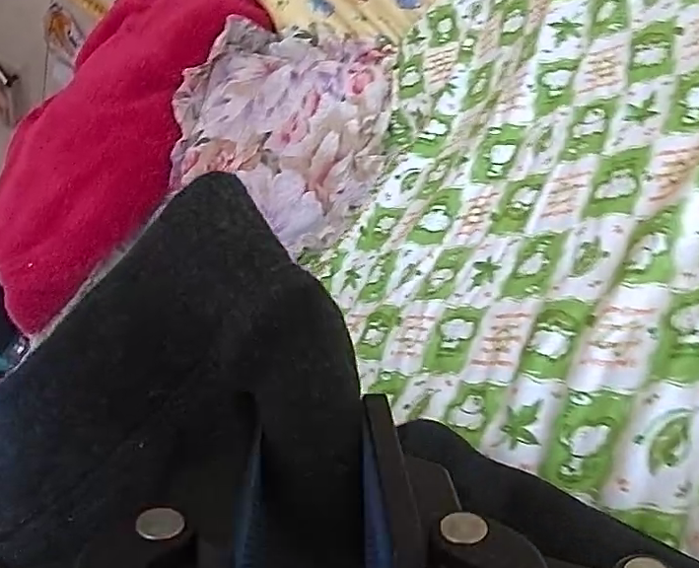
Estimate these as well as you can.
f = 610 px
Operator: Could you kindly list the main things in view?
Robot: There is a dark fabric, a red fuzzy fabric, a floral fabric, a green and white printed fabric, part of a yellow patterned fabric and a black gripper.
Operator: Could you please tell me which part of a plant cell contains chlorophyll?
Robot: The chloroplasts.
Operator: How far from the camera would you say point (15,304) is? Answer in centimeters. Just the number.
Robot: 62.0
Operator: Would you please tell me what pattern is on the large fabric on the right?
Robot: It has a checkered print of green and white blocks with small pictures and orange lettering-like marks.
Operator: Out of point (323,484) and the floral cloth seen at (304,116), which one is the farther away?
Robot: floral cloth seen at (304,116)
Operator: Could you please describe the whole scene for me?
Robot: A gripper is holding a piece of dark fabric in the foreground. Behind it lie several other fabrics, including a red fuzzy one, a ruffled floral one and a large green and white printed one. Part of a yellow patterned fabric also shows at the top.
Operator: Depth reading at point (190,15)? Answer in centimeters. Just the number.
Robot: 68.8
